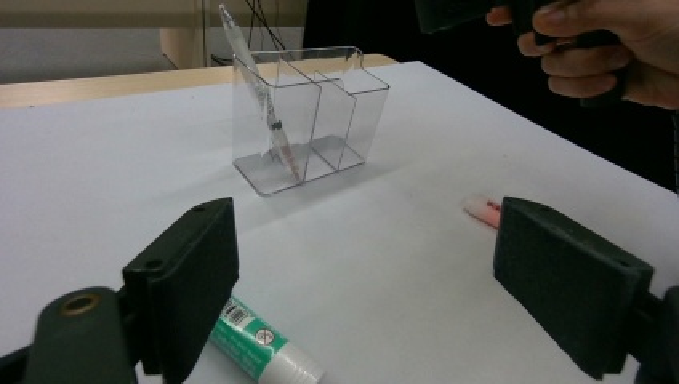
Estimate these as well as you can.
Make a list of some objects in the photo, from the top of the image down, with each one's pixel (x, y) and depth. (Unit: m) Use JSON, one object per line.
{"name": "pen in clear wrapper", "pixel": [234, 36], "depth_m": 0.253}
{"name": "clear plastic organizer", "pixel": [300, 117], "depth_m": 0.263}
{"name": "orange marker", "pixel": [479, 207], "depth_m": 0.329}
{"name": "green glue stick", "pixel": [263, 352], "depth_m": 0.173}

